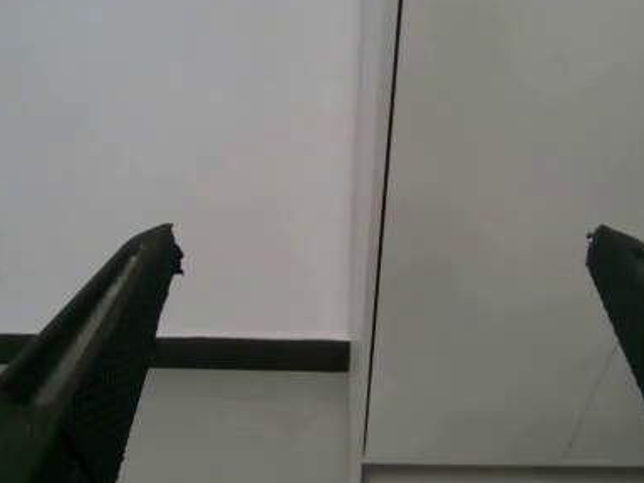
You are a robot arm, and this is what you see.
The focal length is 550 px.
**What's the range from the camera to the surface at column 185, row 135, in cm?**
56cm

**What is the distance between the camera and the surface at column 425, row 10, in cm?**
28cm

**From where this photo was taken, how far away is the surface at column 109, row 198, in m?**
0.60m

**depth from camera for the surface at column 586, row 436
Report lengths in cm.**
50cm

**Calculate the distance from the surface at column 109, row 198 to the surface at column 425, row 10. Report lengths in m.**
0.43m

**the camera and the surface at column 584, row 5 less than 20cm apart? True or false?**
false

